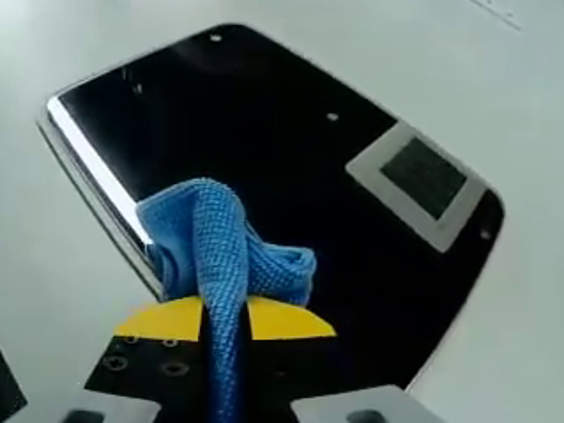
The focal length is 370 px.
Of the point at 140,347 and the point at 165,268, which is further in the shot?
the point at 165,268

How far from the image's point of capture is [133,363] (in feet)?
0.250

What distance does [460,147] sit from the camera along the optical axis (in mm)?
216

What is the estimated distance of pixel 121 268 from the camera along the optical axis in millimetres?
140

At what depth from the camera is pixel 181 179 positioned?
16.5 centimetres

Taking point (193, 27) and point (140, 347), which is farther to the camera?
point (193, 27)

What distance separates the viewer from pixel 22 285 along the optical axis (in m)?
0.125

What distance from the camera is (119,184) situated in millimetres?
158

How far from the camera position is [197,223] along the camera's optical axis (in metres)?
0.120

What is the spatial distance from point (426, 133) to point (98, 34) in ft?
0.792

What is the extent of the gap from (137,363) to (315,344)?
4.2 cm

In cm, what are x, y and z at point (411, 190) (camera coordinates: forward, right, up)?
(18.3, 6.6, 0.8)

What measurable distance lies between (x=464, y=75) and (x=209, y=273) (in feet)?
0.886

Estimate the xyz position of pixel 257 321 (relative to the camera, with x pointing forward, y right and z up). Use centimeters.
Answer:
(9.8, -0.6, -3.0)

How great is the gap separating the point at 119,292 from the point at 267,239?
0.208ft

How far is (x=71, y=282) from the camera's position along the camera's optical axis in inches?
5.19
